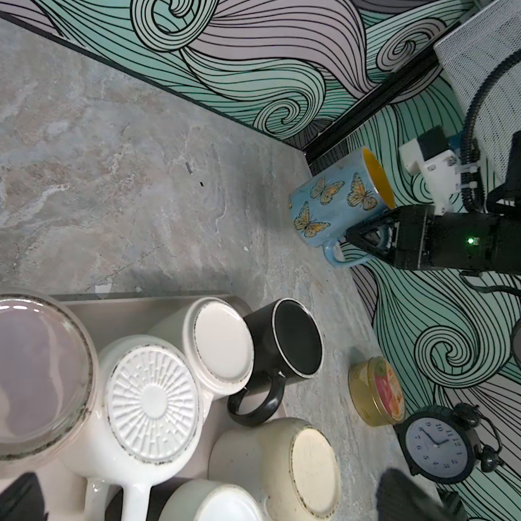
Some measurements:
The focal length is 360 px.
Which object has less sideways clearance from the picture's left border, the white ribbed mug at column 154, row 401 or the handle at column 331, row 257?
The white ribbed mug
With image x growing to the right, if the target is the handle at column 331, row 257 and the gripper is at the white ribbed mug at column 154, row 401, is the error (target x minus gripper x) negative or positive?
Positive
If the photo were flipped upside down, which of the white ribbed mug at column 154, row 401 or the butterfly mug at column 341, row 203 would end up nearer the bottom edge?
The butterfly mug
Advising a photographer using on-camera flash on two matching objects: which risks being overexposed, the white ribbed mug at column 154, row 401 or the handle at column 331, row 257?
The white ribbed mug
